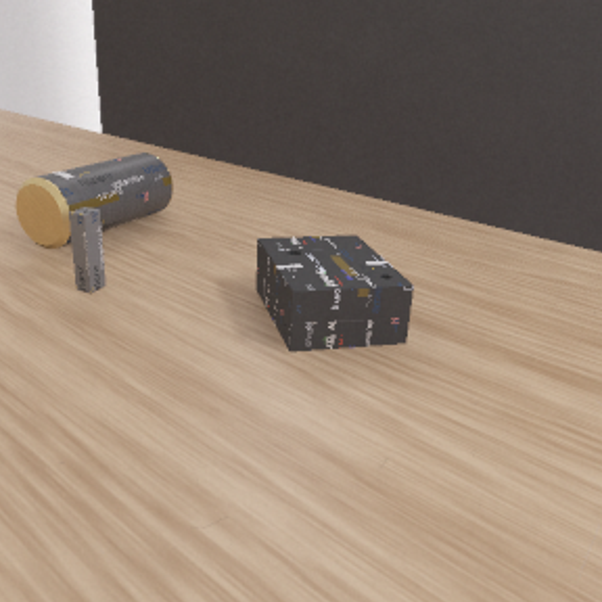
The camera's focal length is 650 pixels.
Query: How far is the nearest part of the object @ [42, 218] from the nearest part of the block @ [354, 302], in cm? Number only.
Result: 15
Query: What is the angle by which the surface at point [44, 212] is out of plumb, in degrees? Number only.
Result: 0
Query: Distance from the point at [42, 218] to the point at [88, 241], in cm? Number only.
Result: 10
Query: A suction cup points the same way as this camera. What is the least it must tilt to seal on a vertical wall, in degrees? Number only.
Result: 22
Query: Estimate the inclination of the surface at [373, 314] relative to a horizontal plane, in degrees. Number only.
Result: 90
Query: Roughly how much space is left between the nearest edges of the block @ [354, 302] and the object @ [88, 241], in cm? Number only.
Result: 10
